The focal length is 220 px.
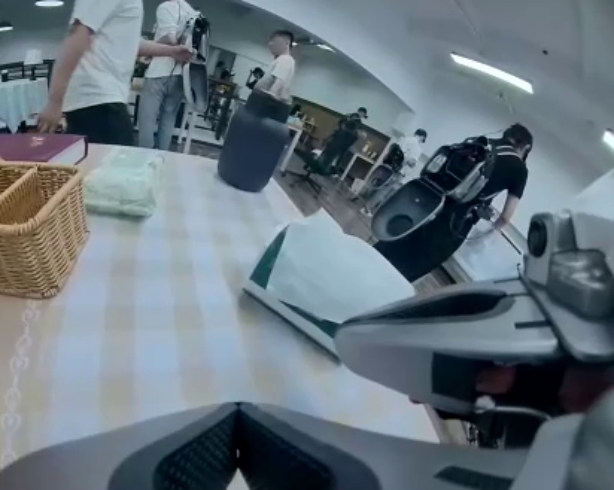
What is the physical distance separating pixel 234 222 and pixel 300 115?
5.45 m

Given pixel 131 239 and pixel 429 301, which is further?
pixel 131 239

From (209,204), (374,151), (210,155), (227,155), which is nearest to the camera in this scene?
(209,204)

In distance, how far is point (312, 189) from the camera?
3.58m

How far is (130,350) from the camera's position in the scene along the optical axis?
0.14m

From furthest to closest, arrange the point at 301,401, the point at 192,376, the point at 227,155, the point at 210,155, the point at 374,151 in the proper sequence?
the point at 374,151, the point at 210,155, the point at 227,155, the point at 301,401, the point at 192,376

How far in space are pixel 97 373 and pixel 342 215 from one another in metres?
3.35

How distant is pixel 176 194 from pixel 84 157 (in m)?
0.25

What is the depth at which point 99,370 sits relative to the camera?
110mm

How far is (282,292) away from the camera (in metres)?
0.24

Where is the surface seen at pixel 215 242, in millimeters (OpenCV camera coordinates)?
(-135, -8, 320)

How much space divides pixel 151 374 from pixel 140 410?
0.107 feet

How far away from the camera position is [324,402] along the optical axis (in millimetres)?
207

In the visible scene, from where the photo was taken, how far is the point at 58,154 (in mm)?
236

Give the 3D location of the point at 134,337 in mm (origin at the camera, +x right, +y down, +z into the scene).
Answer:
(-153, 80, 151)

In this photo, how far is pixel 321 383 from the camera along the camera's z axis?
224mm

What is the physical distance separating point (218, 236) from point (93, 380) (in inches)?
10.42

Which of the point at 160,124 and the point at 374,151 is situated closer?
the point at 160,124

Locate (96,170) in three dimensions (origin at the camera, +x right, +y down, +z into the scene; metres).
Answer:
(-0.283, -0.125, 0.230)

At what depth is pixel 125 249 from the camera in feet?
0.72

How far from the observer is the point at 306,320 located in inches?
9.62

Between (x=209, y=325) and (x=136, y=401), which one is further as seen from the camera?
(x=209, y=325)

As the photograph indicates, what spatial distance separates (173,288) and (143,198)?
14.9 centimetres
